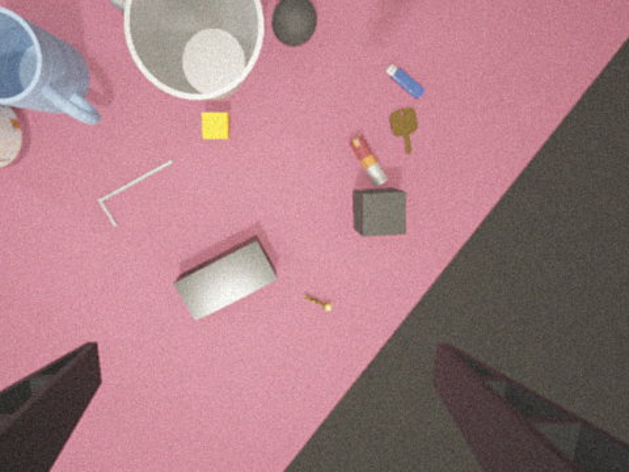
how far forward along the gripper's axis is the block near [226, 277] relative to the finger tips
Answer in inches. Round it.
10 in
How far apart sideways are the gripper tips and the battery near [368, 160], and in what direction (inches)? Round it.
4 in to the right
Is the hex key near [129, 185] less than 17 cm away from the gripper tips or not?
no
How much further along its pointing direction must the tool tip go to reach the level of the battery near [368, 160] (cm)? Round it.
26 cm
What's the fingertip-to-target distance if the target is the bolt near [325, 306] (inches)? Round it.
11 in
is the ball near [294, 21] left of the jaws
no
